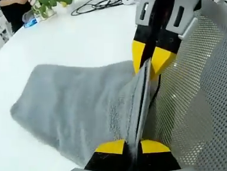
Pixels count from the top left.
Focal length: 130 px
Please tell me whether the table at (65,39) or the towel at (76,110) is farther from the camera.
The table

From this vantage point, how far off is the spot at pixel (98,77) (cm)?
25.7 centimeters

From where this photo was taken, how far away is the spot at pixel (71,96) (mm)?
248 millimeters

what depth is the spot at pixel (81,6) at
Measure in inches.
26.7 inches

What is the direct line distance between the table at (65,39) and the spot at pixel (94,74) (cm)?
26.3 centimeters

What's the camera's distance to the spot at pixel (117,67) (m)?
0.264 meters

